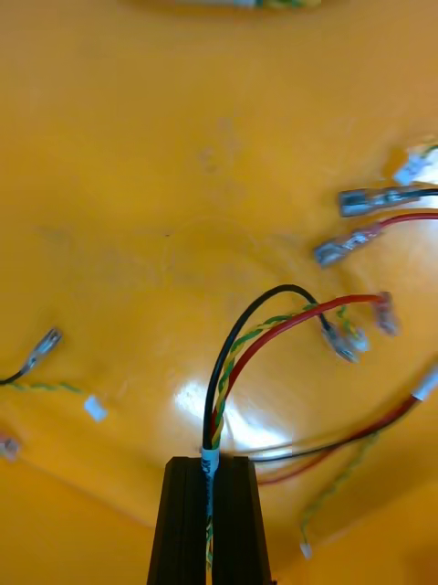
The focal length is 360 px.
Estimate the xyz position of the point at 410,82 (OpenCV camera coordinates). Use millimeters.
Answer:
(53, -56, 95)

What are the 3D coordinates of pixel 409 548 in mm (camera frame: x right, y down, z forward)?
(90, 116, 161)

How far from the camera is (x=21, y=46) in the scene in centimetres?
9.3

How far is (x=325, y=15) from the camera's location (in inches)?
3.51

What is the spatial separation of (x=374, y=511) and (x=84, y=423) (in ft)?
0.488

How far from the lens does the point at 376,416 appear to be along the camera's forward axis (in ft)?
0.489

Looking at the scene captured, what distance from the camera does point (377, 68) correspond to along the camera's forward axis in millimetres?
94

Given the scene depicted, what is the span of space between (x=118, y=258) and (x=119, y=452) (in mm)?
94

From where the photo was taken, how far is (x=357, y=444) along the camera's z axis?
6.17 inches

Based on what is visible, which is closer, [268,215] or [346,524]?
[268,215]

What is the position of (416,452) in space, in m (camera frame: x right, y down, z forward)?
(0.092, 0.071, 0.159)

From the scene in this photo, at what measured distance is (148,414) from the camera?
0.150 metres

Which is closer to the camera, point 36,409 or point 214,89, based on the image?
point 214,89

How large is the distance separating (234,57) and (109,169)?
4.6 cm

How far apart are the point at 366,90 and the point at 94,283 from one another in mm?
101

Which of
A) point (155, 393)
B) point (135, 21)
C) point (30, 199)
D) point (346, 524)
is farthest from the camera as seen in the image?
point (346, 524)

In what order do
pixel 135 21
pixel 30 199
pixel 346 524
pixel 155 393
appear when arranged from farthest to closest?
pixel 346 524
pixel 155 393
pixel 30 199
pixel 135 21

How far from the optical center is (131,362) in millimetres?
138

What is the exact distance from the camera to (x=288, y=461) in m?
0.162

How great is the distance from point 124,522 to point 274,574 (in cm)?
9.2

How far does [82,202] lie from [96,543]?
157 mm

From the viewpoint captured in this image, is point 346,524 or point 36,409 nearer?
point 36,409

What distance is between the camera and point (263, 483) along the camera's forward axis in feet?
0.556
